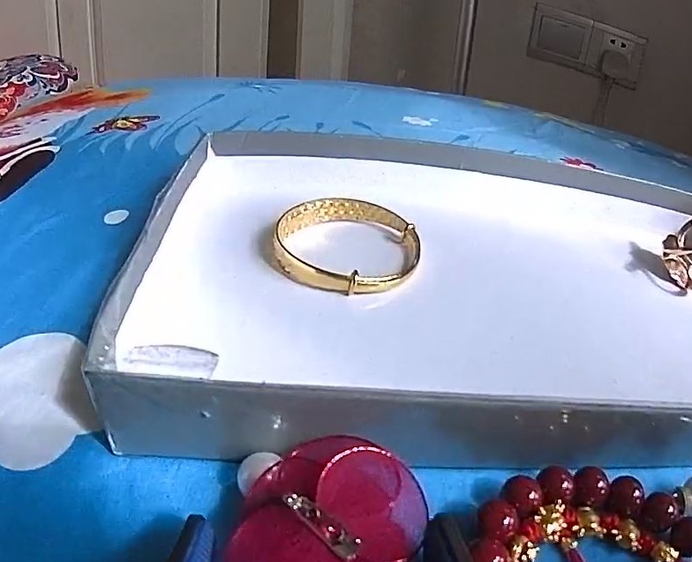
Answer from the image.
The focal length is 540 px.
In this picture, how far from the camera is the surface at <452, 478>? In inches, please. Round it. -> It's about 6 inches away.
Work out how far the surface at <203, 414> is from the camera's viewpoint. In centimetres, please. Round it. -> Its depth is about 13 centimetres.
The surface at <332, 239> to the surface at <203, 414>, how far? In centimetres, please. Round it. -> That's roughly 12 centimetres.
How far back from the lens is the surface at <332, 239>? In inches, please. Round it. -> Maybe 9 inches.
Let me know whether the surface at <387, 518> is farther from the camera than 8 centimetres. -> yes
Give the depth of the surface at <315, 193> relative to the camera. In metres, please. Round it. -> Around 0.26 metres.
